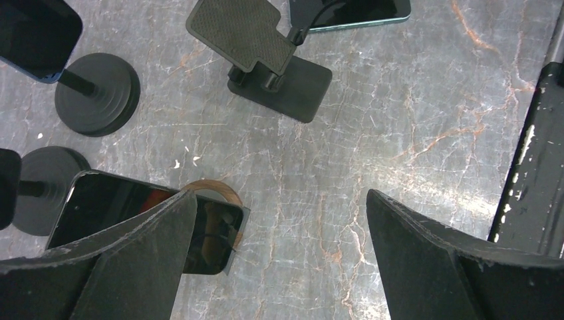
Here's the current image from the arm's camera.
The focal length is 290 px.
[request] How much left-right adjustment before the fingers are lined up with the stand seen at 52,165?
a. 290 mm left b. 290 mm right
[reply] a
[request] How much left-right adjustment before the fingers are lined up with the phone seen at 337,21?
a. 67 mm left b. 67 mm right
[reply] b
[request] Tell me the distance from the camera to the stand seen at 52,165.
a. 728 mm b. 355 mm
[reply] b
